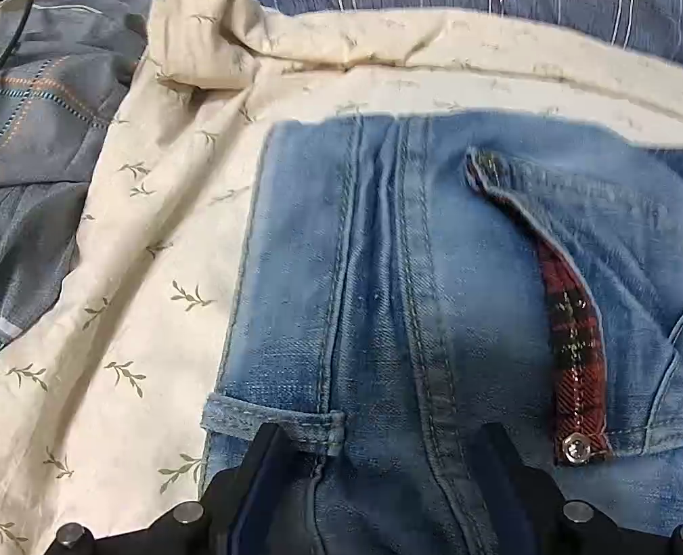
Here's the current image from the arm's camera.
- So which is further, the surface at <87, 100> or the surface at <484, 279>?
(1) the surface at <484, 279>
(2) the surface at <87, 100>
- (2)
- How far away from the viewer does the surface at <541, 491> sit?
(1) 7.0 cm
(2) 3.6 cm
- (1)
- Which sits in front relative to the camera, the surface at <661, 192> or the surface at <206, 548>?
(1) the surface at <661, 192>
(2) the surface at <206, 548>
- (2)
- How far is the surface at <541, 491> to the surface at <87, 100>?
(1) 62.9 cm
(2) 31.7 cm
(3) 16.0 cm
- (2)
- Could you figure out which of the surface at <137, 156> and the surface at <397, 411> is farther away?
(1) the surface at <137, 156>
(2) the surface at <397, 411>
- (1)
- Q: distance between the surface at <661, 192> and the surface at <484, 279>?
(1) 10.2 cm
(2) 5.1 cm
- (1)
